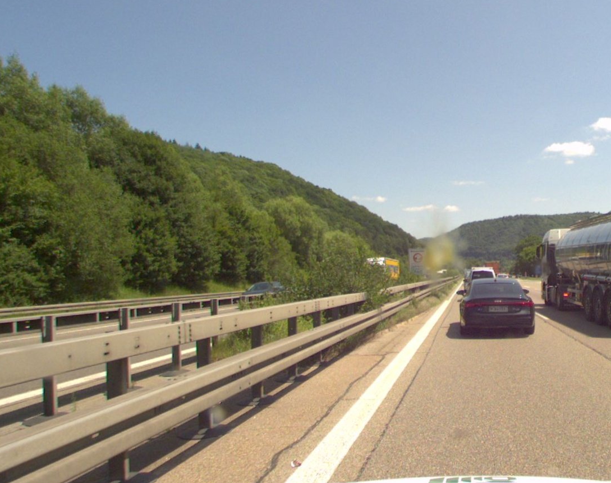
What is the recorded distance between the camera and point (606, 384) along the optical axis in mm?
6462

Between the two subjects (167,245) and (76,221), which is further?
(167,245)

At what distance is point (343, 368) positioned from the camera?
9.11m

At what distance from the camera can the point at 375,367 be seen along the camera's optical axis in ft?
29.6

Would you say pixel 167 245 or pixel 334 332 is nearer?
pixel 334 332

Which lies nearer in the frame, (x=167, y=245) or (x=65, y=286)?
(x=65, y=286)

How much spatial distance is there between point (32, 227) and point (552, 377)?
1271 inches

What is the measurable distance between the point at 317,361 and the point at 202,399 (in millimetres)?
4861

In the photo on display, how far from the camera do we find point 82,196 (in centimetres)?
3683

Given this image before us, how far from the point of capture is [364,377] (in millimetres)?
8248

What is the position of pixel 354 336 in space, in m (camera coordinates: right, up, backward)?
(1.07, -1.93, -11.36)

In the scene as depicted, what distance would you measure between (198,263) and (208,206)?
1082 cm

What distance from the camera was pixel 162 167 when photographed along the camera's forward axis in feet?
160

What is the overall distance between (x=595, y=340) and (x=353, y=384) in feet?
21.0

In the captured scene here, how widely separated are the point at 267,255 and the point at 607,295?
5507 centimetres

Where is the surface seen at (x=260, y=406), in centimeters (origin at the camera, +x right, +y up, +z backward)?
(-45, -193, -679)

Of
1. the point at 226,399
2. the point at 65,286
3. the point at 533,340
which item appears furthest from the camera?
the point at 65,286

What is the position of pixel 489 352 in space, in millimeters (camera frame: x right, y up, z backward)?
(3518, -2102, -9898)

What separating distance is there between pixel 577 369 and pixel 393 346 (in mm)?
4671

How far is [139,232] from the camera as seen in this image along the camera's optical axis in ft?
148

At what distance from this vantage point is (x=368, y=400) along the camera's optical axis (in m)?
6.75

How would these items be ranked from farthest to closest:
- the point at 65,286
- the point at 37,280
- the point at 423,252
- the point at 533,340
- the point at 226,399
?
the point at 423,252 → the point at 65,286 → the point at 37,280 → the point at 533,340 → the point at 226,399

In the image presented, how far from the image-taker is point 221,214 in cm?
6299
